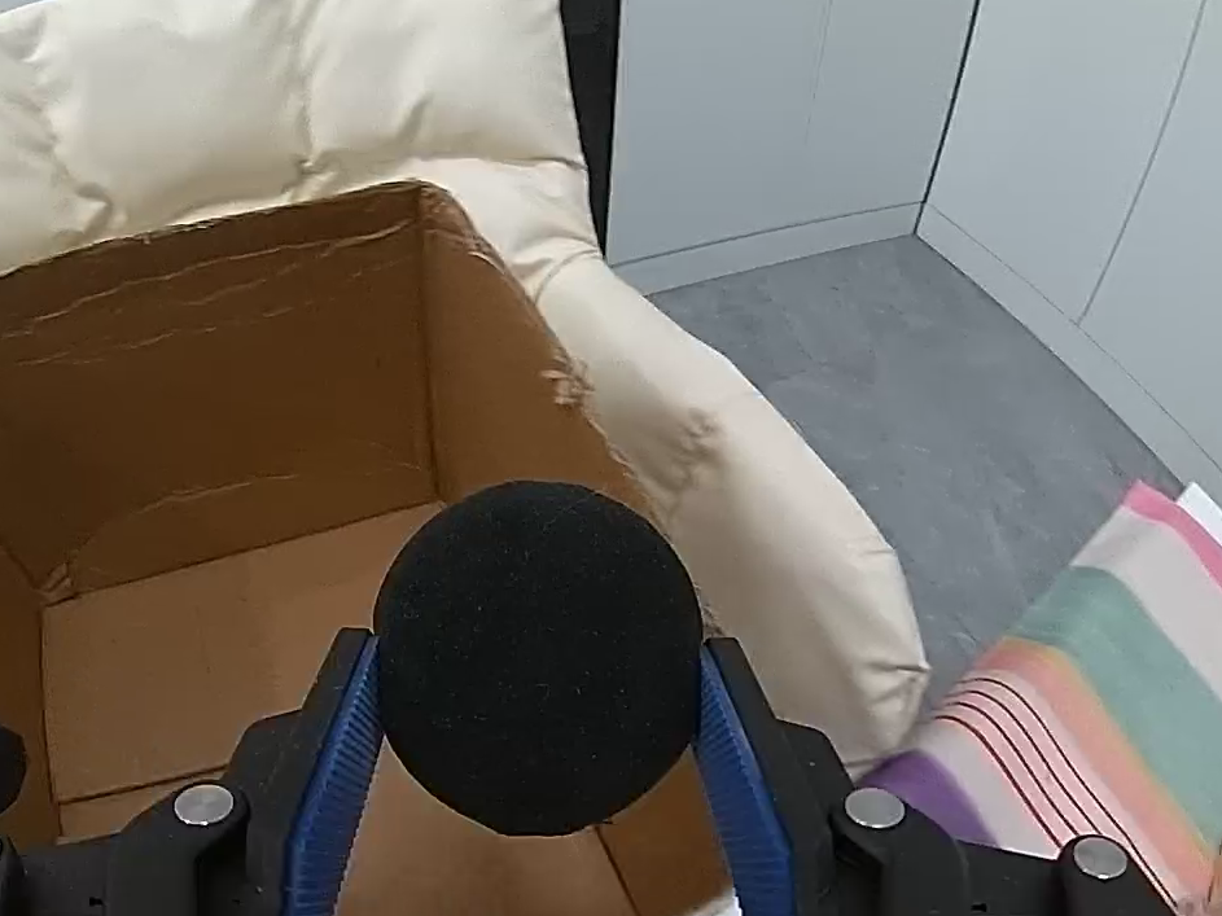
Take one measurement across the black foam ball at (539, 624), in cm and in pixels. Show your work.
True span: about 5.4 cm
Edge pixels: (539, 482), (539, 835)
Apparent span = 835 - 482 = 353 px
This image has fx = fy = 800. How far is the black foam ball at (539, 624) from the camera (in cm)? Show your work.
Depth = focal length * true span / apparent span = 800 * 5.4 / 353 = 12.2 cm
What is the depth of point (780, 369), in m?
1.20
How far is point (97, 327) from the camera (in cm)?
32.2
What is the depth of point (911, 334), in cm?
126.4
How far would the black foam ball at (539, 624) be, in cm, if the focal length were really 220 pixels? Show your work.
Depth = focal length * true span / apparent span = 220 * 5.4 / 353 = 3.4 cm
